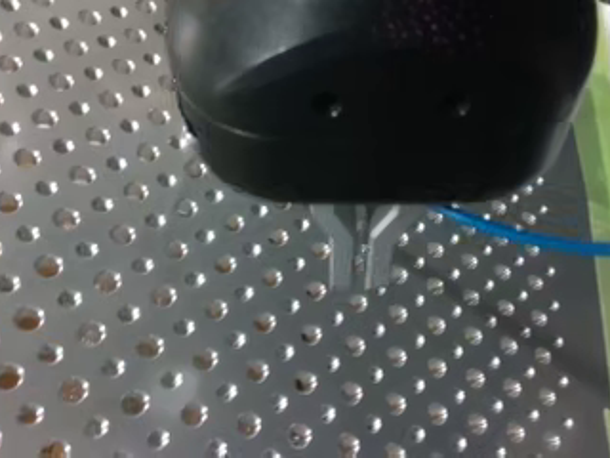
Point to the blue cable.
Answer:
(572, 247)

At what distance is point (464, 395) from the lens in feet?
0.815

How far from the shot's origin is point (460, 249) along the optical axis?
0.287 metres

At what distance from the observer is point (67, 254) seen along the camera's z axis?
21.0cm

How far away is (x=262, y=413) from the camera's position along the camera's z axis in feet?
0.691

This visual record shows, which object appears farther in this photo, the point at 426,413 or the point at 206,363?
the point at 426,413

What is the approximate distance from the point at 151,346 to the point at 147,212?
54 mm

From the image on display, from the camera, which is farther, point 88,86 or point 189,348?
point 88,86

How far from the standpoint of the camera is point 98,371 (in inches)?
7.72

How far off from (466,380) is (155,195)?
15.5cm

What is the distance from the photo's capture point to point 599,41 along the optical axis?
17.21 inches

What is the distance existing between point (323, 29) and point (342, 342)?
0.181m

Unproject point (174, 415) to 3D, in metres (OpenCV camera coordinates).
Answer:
(-0.045, 0.064, 0.199)

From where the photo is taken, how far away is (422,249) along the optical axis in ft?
0.910

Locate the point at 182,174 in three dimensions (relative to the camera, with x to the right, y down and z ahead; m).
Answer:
(-0.051, -0.023, 0.244)

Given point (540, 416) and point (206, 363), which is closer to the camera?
point (206, 363)

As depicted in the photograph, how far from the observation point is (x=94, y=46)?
25.7cm

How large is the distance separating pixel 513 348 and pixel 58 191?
0.211 meters
